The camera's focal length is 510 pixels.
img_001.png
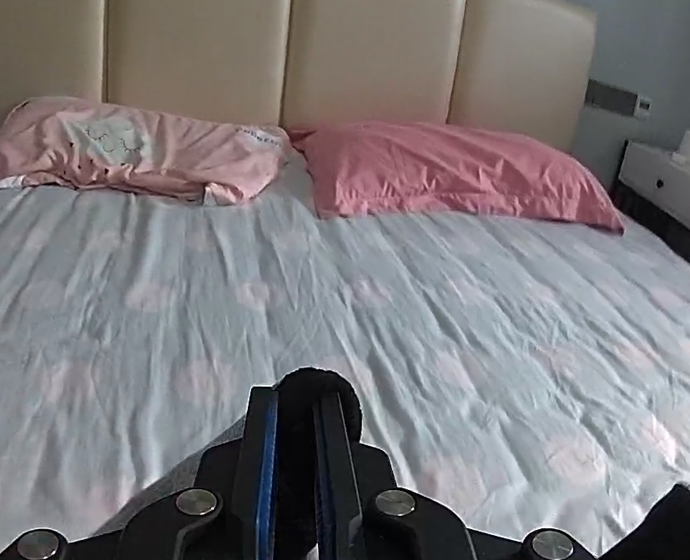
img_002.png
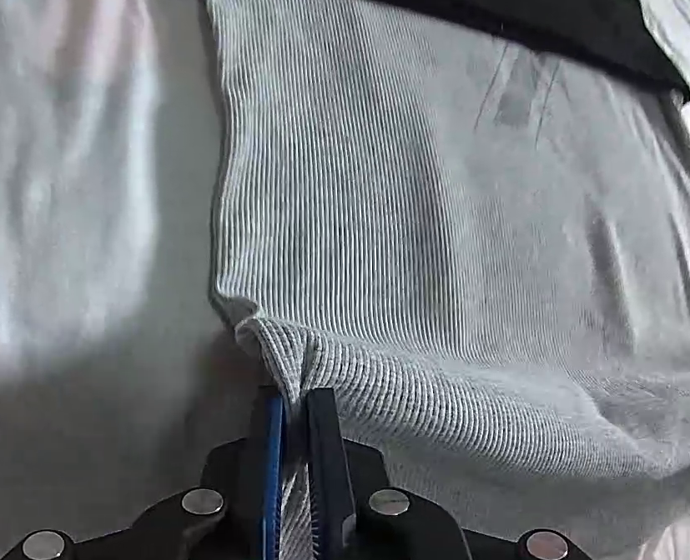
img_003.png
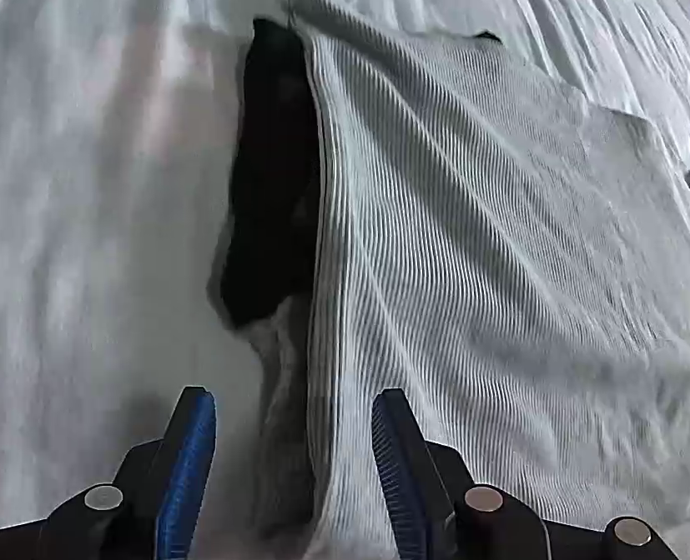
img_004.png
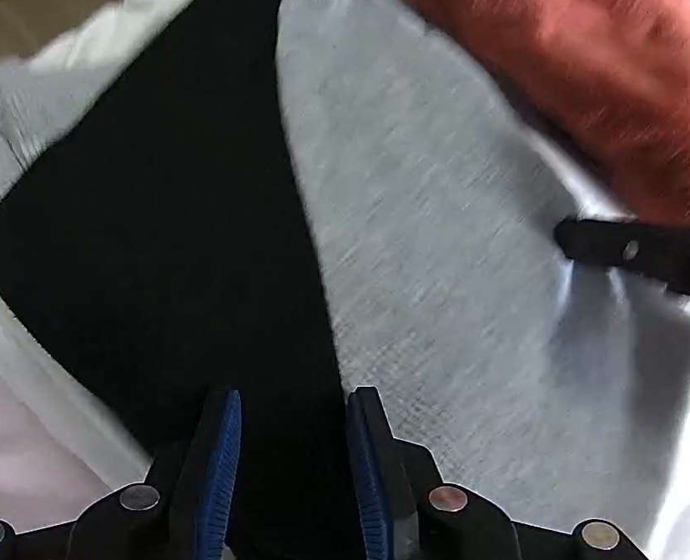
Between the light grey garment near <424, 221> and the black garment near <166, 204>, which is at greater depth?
light grey garment
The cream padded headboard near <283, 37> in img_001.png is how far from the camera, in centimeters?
117.6
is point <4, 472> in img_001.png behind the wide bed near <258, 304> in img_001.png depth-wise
no
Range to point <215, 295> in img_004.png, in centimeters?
12.9
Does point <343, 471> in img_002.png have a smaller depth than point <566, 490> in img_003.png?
yes
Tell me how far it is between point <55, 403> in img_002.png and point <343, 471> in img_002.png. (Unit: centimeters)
11.6
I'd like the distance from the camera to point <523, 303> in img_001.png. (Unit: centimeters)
75.1
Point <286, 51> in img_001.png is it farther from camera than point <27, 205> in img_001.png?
yes
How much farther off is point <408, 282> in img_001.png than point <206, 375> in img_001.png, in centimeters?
23.7
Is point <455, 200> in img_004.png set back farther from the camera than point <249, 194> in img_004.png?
yes
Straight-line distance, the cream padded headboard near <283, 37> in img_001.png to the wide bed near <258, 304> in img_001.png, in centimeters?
82.1
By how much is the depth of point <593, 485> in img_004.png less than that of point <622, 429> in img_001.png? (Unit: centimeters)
38.1
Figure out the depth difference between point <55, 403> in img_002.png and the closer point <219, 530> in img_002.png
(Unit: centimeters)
8.0
